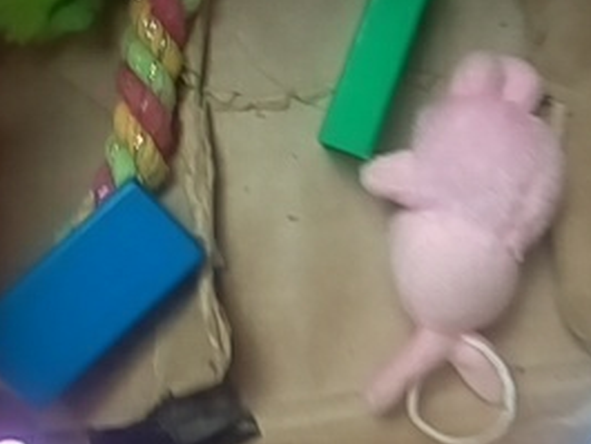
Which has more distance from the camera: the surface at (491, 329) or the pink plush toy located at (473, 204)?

the surface at (491, 329)

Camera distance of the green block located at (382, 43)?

about 7.7 in

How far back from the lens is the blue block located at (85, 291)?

about 7.9 in

